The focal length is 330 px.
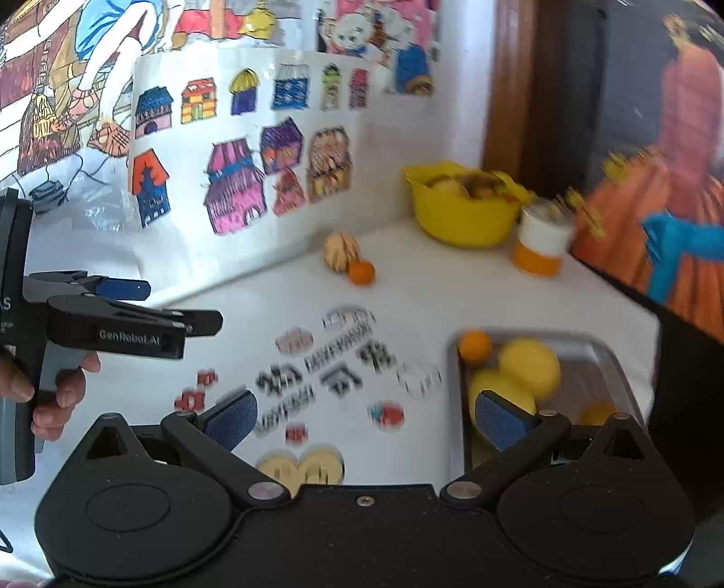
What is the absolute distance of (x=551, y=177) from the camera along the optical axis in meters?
0.68

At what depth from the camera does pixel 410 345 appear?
353 millimetres

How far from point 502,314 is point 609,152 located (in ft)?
1.75

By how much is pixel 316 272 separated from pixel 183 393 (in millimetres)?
240

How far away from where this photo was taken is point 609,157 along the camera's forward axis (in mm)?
547

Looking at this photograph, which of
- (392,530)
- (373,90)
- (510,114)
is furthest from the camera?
(510,114)

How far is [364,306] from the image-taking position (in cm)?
40.0

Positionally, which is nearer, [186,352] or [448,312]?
[186,352]

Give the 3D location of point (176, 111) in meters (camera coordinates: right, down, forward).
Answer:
(-0.190, -0.202, 0.256)

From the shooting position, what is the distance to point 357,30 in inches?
13.33

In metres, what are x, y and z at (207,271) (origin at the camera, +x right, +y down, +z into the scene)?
(-0.190, -0.050, 0.372)

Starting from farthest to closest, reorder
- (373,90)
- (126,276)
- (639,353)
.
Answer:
(373,90) > (639,353) > (126,276)

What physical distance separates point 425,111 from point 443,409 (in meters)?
0.49

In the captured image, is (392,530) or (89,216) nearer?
(392,530)

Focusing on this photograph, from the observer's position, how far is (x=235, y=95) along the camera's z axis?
0.29 meters

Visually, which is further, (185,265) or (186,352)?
(185,265)

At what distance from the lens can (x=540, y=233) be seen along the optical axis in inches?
16.79

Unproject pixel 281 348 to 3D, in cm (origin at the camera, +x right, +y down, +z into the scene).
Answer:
(-8.7, 3.7, 33.9)

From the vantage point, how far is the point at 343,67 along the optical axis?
36.0 cm

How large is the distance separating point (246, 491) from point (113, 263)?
35.5 cm

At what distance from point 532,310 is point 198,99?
468 millimetres

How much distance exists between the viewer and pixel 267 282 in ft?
1.38

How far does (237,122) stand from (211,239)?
0.14 m
